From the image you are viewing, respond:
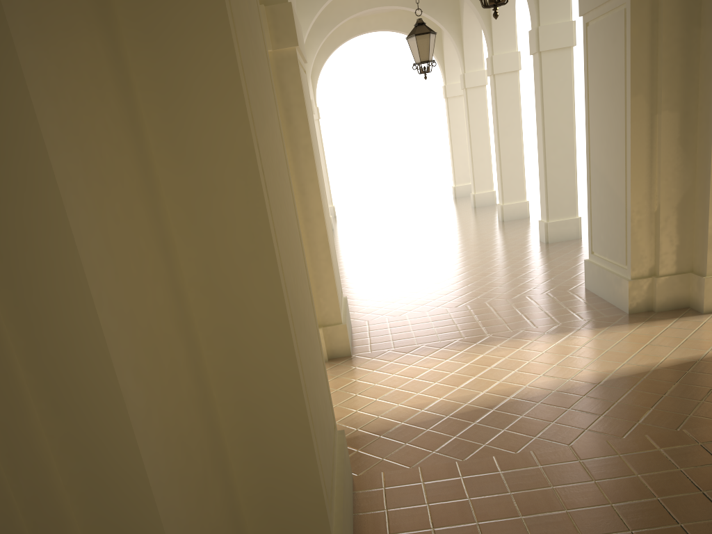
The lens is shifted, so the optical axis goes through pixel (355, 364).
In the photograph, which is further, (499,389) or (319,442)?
(499,389)

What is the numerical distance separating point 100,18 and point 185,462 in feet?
5.79

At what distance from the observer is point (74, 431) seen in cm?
207

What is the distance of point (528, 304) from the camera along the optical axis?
864cm

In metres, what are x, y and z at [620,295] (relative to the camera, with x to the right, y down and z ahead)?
(3.37, -0.88, 7.76)

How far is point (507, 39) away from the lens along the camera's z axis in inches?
577

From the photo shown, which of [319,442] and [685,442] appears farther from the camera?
[685,442]

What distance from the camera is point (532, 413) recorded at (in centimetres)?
547

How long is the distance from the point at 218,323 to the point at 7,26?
1530 mm

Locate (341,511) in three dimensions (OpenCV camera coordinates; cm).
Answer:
(-9, 90, 372)

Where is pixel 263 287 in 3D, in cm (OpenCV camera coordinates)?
(-44, -37, 292)

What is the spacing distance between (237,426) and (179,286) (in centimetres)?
80

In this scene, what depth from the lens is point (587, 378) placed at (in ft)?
19.7

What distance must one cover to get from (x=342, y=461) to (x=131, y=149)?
2.55 meters

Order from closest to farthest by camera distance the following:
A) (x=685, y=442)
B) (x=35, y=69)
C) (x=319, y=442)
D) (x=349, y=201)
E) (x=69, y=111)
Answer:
(x=35, y=69), (x=69, y=111), (x=319, y=442), (x=685, y=442), (x=349, y=201)

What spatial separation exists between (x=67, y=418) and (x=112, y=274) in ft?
1.68

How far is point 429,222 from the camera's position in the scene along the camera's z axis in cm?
1817

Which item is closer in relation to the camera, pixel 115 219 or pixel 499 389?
pixel 115 219

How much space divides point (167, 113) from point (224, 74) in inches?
12.0

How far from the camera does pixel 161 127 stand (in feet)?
8.78

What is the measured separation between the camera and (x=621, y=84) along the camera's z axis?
6.96 meters

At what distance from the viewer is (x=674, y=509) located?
3.91m

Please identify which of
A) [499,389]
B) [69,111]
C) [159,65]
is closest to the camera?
[69,111]
